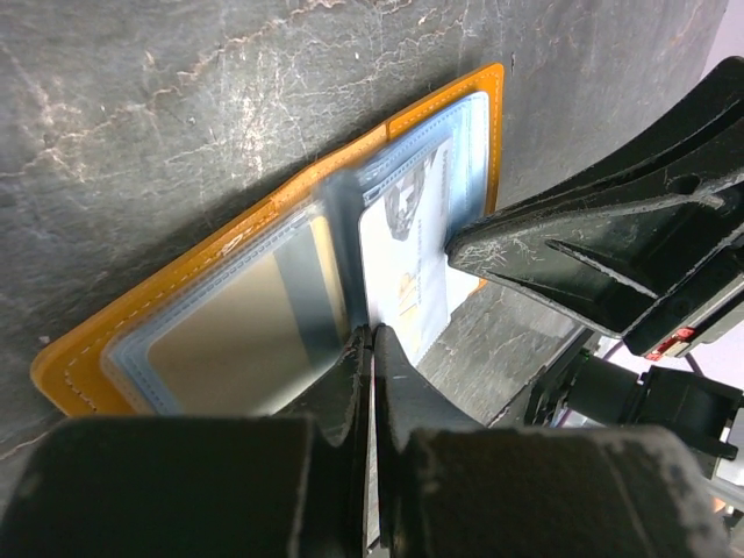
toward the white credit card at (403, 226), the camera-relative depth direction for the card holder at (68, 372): farther
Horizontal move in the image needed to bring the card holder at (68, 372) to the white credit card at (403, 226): right.
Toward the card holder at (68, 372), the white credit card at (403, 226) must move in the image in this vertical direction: down.
